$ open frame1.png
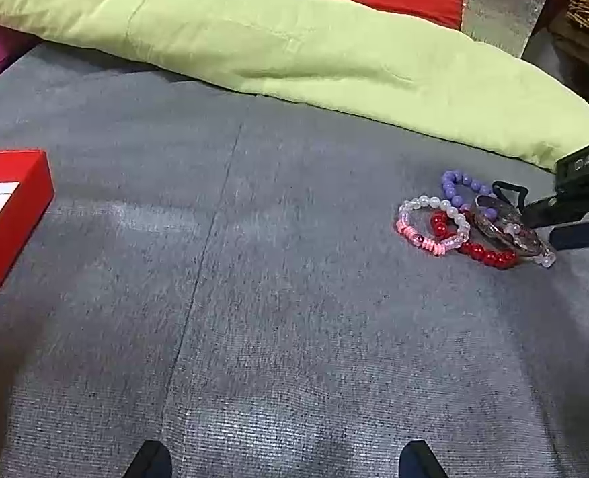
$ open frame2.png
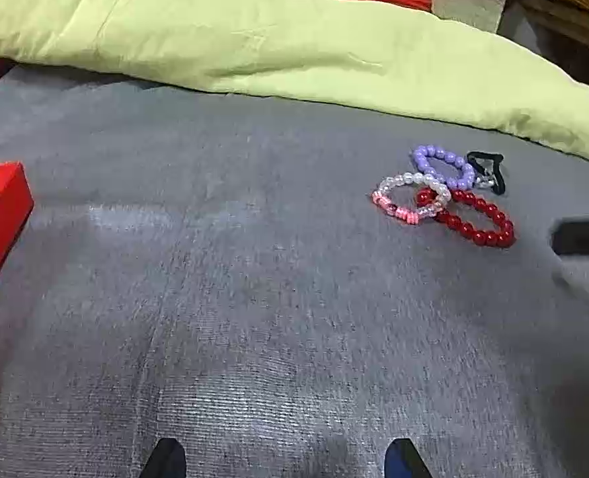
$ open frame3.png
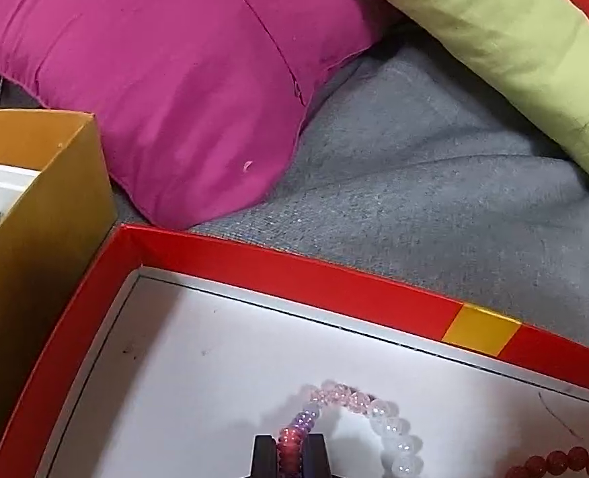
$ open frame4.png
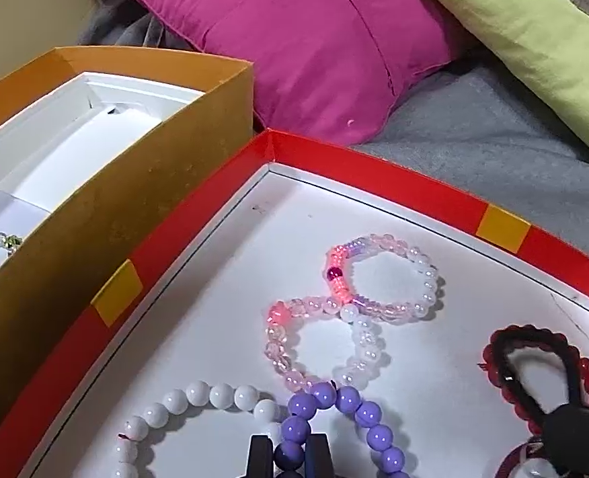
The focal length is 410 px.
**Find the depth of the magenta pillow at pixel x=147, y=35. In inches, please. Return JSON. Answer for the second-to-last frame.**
{"answer_in": 6.9}

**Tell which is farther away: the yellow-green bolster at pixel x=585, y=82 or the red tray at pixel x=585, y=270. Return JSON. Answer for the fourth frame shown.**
{"answer": "yellow-green bolster"}

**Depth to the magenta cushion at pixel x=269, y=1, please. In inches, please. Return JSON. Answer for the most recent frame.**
{"answer_in": 10.4}

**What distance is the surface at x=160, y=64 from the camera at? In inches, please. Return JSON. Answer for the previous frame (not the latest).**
{"answer_in": 7.0}

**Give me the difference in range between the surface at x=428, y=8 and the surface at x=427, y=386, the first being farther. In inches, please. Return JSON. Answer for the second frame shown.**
{"answer_in": 24.8}

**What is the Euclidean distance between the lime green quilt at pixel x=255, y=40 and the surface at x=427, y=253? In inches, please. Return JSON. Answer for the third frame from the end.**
{"answer_in": 10.8}

